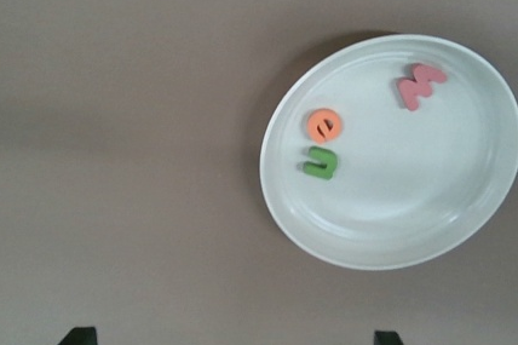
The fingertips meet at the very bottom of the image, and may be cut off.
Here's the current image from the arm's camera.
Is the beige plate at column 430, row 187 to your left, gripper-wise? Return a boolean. false
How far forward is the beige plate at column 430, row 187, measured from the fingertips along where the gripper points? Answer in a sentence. The forward offset of the beige plate at column 430, row 187 from the gripper's fingertips along the approach axis is 8.9 inches.
